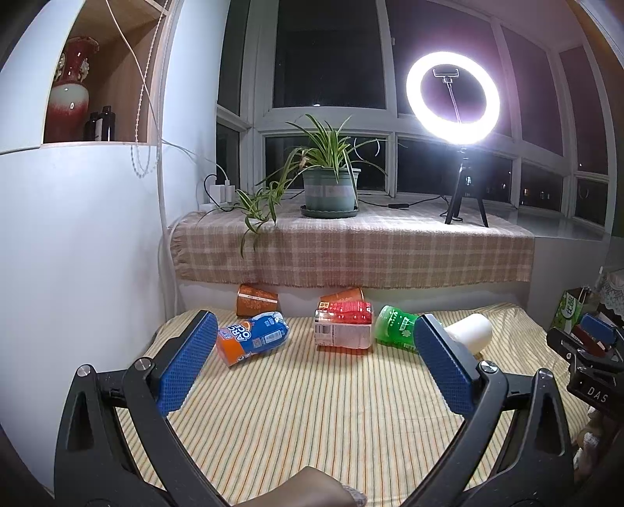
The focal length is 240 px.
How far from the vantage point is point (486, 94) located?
1.311ft

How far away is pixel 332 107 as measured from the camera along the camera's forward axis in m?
1.041

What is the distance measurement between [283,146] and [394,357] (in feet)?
3.619

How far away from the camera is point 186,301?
54.0 cm

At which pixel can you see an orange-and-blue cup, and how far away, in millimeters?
(252, 337), 354 millimeters

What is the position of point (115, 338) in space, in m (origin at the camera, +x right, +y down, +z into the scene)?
(-0.373, 0.173, 0.314)

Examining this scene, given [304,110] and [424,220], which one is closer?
[424,220]

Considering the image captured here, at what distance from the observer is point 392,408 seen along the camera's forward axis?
265 millimetres

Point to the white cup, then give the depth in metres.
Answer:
[470,330], 0.316 metres

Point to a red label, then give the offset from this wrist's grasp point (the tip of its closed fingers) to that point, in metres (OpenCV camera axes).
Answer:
(343, 324), offset (0.049, 0.088, 0.237)

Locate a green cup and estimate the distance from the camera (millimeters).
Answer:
(396, 330), 376 millimeters

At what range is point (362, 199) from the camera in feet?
3.704

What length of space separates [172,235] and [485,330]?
0.665 m

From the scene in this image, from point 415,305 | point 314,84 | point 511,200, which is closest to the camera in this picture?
point 415,305

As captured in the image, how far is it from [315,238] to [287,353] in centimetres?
22.5

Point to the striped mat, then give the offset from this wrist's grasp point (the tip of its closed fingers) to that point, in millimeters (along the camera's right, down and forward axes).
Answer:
[312,410], offset (0, 186, 142)

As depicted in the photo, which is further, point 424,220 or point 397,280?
point 424,220

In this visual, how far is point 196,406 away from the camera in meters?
0.255

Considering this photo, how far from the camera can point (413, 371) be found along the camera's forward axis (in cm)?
33.0

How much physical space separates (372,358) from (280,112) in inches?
44.82

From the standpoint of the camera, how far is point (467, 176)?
1.628 ft

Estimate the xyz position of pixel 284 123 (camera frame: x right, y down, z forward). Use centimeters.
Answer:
(-14.0, -61.7, 107.5)
